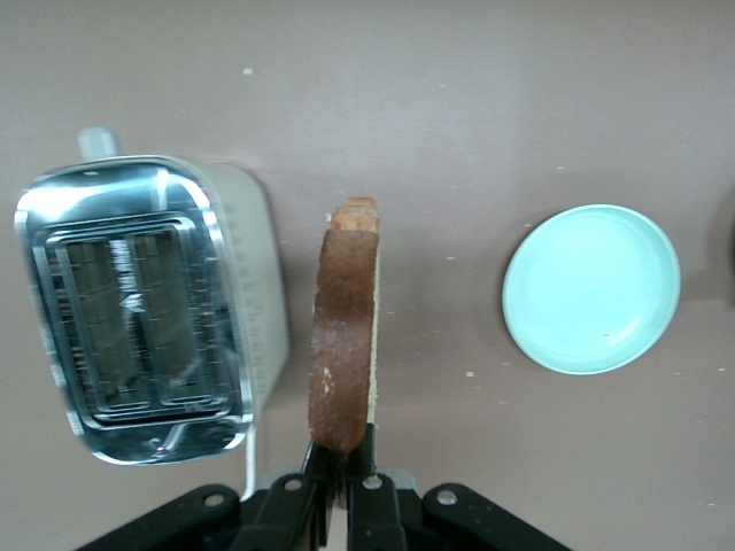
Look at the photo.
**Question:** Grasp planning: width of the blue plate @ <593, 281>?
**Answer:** Somewhere near 19.9cm.

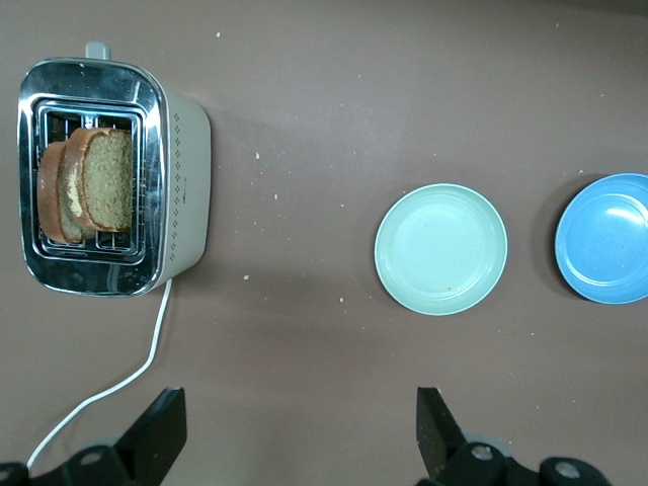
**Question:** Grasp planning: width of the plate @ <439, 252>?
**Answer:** Somewhere near 19.7cm.

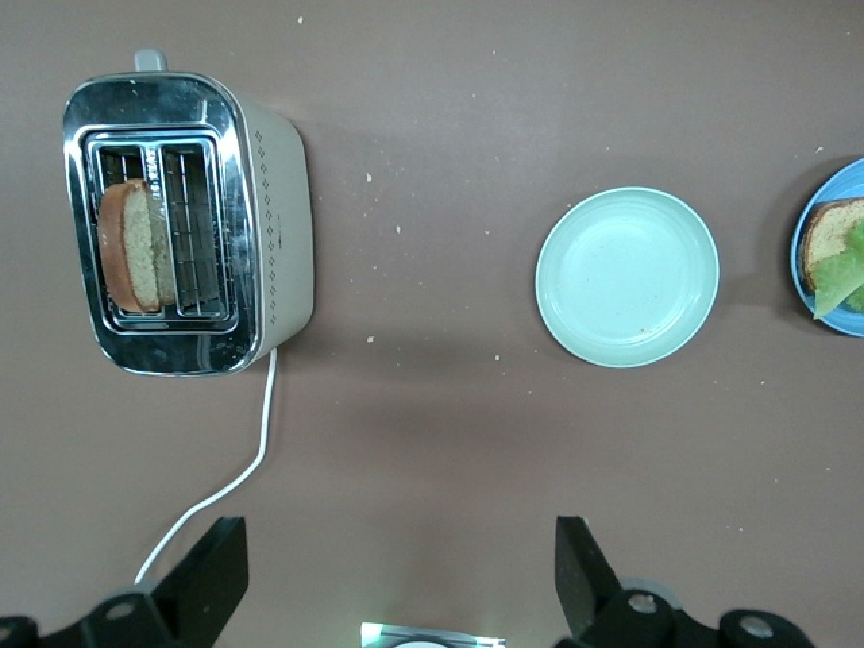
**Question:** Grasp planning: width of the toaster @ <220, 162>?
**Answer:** Somewhere near 21.5cm.

